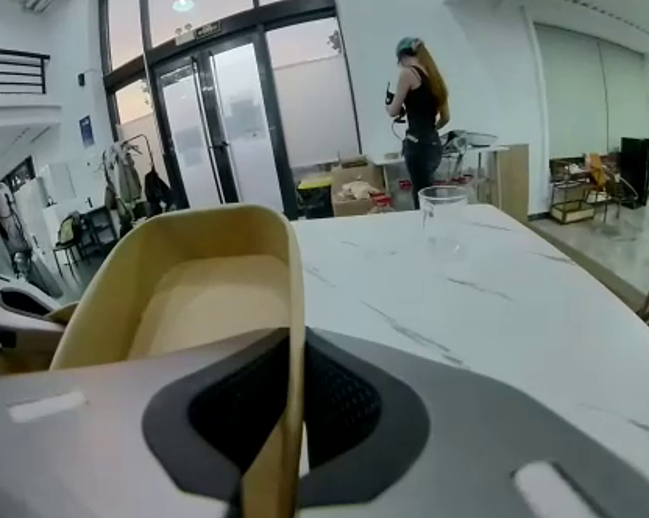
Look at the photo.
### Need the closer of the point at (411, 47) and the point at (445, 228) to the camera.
The point at (445, 228).

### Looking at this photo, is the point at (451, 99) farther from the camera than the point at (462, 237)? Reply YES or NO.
YES.

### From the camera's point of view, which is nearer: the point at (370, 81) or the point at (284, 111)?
The point at (370, 81).

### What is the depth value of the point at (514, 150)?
~2.17 meters.

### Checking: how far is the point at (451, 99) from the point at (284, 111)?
~1.90 meters.

